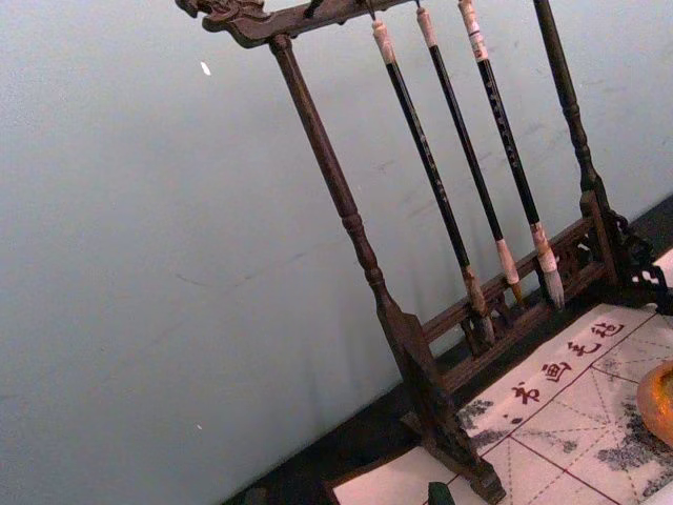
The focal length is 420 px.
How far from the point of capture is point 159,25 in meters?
0.317

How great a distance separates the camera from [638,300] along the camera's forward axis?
0.313m

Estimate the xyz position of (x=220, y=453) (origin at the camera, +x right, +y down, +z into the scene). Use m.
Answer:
(-0.114, 0.200, 0.397)

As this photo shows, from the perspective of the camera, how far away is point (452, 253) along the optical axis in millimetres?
447

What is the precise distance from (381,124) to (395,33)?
8.4 centimetres

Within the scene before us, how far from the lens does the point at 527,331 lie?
11.54 inches

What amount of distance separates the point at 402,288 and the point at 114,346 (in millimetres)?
274

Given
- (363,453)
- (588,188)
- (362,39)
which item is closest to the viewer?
(363,453)

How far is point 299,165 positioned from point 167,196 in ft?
0.377

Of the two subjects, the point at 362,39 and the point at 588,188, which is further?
the point at 362,39

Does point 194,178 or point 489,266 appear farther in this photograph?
point 489,266

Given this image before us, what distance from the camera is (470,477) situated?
0.235 metres

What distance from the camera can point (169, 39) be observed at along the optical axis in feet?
1.053

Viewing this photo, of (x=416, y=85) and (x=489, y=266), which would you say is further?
(x=489, y=266)

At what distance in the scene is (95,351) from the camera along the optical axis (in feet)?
1.128

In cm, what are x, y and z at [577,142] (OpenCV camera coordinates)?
(18.5, -8.0, 31.7)

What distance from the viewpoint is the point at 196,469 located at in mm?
392

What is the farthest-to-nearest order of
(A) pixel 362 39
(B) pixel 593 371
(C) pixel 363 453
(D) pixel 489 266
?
(D) pixel 489 266
(A) pixel 362 39
(C) pixel 363 453
(B) pixel 593 371

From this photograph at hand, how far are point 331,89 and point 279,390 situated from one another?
0.949ft

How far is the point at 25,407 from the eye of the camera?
1.095ft

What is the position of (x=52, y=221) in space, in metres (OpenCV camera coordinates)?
(-0.221, -0.019, 0.316)

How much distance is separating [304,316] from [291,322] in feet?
0.044

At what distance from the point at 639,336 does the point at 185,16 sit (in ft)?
1.335
